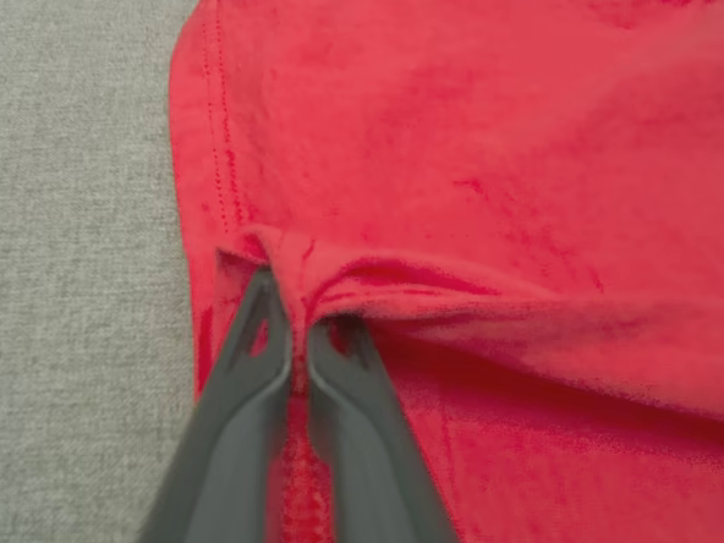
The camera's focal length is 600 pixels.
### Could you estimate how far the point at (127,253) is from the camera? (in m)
0.140 m.

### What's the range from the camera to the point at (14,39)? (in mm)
184 mm.

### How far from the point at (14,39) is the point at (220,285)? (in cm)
13.2 cm.

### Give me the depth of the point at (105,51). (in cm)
18.5 cm.

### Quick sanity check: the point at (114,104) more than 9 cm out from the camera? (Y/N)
Y.

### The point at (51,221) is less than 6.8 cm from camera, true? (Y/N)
N.

